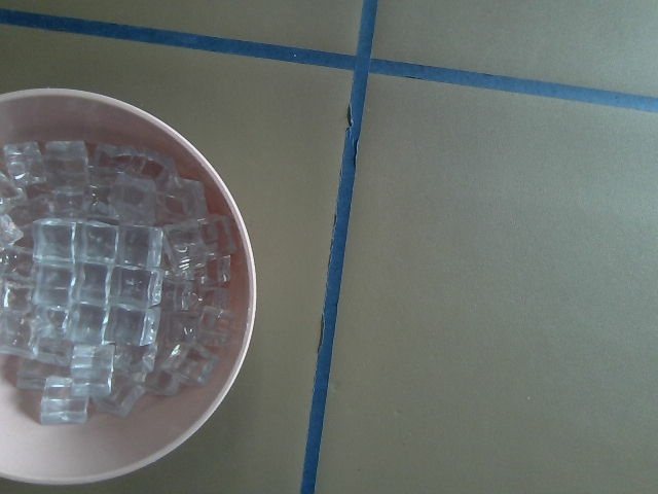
How far apart are the point at (x=49, y=122) and the point at (x=334, y=81) in real space, point to point in metres?
Answer: 0.179m
What depth does the camera see the point at (x=49, y=122) at in metres?
Answer: 0.265m
At what distance from the camera does the point at (x=334, y=81) appear in metres?
Answer: 0.333m
Let me know the depth of the point at (x=411, y=65). (in metres)
Answer: 0.333m
How much is the distance from the point at (x=411, y=65) to the point at (x=630, y=250) in metres?
Answer: 0.207m
What is the depth value of the point at (x=76, y=410) in metres?
Answer: 0.285m
